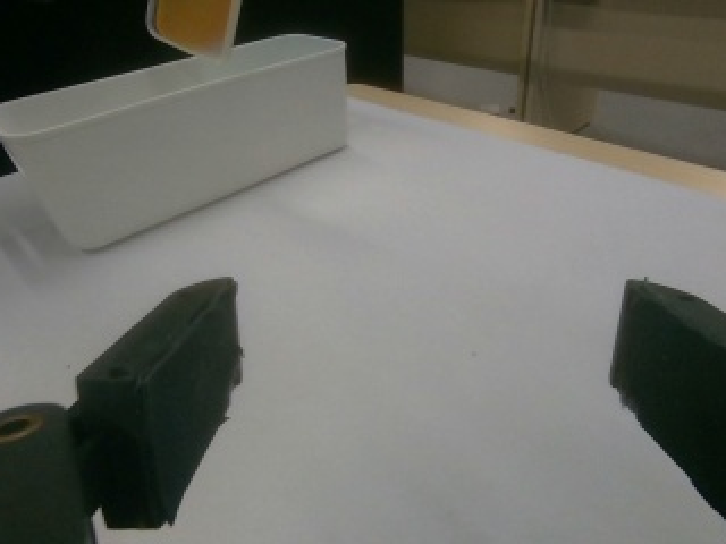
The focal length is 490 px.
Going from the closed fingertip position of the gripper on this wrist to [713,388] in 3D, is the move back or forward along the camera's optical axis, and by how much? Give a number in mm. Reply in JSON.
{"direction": "back", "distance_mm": 41}

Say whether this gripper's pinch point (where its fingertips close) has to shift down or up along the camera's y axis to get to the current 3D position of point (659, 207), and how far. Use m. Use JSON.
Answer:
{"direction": "up", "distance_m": 0.054}

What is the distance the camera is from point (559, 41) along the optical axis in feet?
5.17

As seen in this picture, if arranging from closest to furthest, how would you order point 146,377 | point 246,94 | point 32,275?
point 146,377
point 32,275
point 246,94

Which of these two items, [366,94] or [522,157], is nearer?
[522,157]

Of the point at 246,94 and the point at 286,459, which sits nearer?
the point at 286,459

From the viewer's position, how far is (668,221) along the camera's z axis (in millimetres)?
338

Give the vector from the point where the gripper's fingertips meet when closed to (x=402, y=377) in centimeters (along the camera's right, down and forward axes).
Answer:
(0.7, 4.7, 13.7)

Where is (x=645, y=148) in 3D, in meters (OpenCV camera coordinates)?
(1.157, -0.506, 1.967)

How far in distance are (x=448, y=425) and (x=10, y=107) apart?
0.36 m

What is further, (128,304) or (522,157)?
(522,157)

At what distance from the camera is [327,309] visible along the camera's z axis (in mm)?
296

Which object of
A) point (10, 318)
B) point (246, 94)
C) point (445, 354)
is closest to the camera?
point (445, 354)

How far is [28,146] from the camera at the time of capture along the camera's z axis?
0.31 m

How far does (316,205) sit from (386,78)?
1.01 m

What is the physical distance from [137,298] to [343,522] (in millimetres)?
203

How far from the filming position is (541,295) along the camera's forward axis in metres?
0.29

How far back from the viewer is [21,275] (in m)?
0.35

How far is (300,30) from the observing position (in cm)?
104.0

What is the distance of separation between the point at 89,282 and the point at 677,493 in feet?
1.15

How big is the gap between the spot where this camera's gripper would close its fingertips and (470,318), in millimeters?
174

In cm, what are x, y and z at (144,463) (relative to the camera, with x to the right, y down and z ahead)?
(-2.8, 2.5, 6.5)

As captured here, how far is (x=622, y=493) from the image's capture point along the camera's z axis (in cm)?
19.0

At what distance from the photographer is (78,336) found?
295 millimetres

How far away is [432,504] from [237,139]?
0.31 m

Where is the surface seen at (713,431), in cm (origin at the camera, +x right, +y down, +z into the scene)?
(5.3, 2.4, 7.2)

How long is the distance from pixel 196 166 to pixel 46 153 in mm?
97
